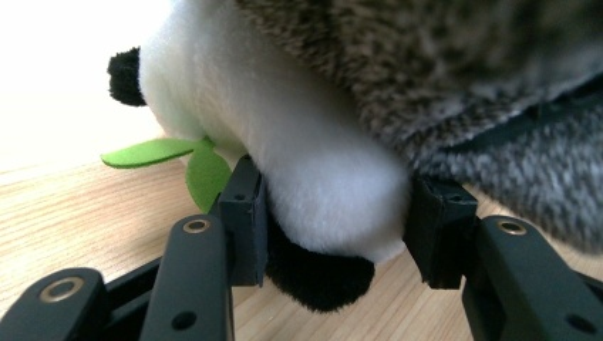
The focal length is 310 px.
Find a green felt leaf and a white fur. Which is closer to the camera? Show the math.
Green felt leaf: pixel (154, 152), depth ≈ 10.2 cm
White fur: pixel (229, 90), depth ≈ 8.0 cm
Depths: 8.0 < 10.2
Closer to the camera: white fur
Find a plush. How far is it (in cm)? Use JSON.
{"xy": [340, 88], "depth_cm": 7.5}
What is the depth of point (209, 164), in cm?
10.4
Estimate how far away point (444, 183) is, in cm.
7.5
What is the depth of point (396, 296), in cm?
15.4
